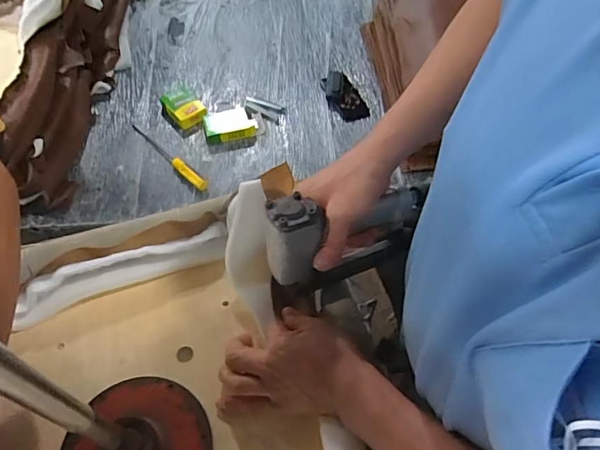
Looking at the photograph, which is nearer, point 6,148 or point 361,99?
point 6,148

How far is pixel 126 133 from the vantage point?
1.186 meters

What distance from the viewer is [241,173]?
3.684 ft

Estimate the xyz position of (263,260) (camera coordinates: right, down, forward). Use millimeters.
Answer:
(-45, 44, 570)

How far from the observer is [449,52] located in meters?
0.439

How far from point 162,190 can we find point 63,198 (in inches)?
8.37

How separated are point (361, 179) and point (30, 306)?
40.4 centimetres

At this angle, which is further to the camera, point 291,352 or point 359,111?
point 359,111

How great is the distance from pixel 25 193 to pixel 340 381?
789mm

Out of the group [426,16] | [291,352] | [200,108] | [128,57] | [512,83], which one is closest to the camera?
[512,83]

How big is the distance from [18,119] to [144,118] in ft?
1.186

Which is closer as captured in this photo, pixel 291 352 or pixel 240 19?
pixel 291 352

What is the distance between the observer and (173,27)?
4.655 feet

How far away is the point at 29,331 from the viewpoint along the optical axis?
536mm

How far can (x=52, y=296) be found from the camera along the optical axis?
54.3 centimetres

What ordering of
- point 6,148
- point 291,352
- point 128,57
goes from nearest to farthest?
point 291,352 → point 6,148 → point 128,57

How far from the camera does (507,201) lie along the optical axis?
25.3cm

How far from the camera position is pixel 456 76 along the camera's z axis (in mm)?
436

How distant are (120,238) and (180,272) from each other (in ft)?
0.280

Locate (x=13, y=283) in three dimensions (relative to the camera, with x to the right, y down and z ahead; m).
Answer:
(-0.256, 0.053, 0.413)

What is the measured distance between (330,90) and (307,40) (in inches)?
10.22

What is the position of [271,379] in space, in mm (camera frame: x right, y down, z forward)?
(-29, 154, 460)

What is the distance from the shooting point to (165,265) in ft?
1.907
